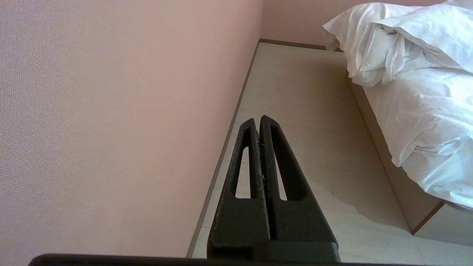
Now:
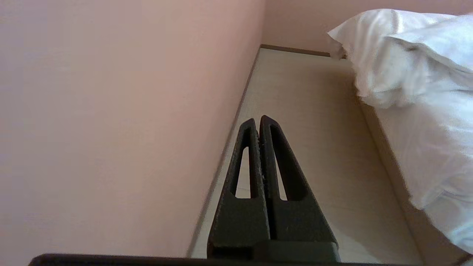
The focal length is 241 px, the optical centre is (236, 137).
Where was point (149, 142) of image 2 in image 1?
[181, 96]
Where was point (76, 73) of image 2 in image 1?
[150, 29]
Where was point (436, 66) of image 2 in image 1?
[412, 47]
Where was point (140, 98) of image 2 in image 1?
[178, 58]
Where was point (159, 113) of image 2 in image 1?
[188, 75]
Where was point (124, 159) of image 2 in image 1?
[168, 102]
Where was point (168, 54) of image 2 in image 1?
[195, 30]
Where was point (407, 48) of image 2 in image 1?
[388, 32]
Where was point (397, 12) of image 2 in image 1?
[385, 5]
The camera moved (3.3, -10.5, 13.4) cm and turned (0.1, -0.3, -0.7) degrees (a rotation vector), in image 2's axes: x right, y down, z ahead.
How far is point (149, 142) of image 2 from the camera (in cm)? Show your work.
Same point in image 1: (181, 96)
Lens distortion: small
Without the rotation = (181, 96) rotated by (-0.1, 0.3, 0.7) degrees = (183, 96)
Parallax in y = 96 - 142 = -46 px
Pixels from centre = 96 - 137 = -41 px
Depth = (focal length * move down - pixels from centre * move ahead) / parallax = (241 * (-10.5) - (-41) * 13.4) / (-46) = (-2530.5 - (-549.4)) / (-46) = -1981.1 / (-46) = 43.1 cm
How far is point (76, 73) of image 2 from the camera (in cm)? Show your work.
Same point in image 1: (150, 29)
Lens distortion: small
Without the rotation = (150, 29) rotated by (-0.1, 0.3, 0.7) degrees = (153, 29)
Parallax in x = 153 - 76 = 77 px
Pixels from centre = 153 - 236 = -83 px
Depth = (focal length * move right - pixels from centre * move ahead) / parallax = (241 * 3.3 - (-83) * 13.4) / 77 = (795.3 - (-1112.2)) / 77 = 1907.5 / 77 = 24.8 cm
